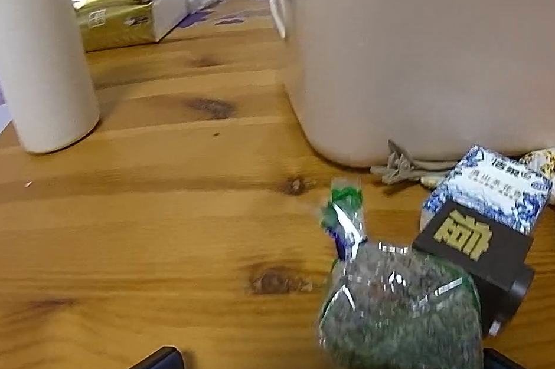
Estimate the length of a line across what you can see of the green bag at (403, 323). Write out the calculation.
True span ≈ 5.3 cm
Opposite edges: (316, 323), (480, 323)
Span in pixels = 480 − 316 = 164 px
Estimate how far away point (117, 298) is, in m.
0.172
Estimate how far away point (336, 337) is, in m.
0.137
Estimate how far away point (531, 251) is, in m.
0.193
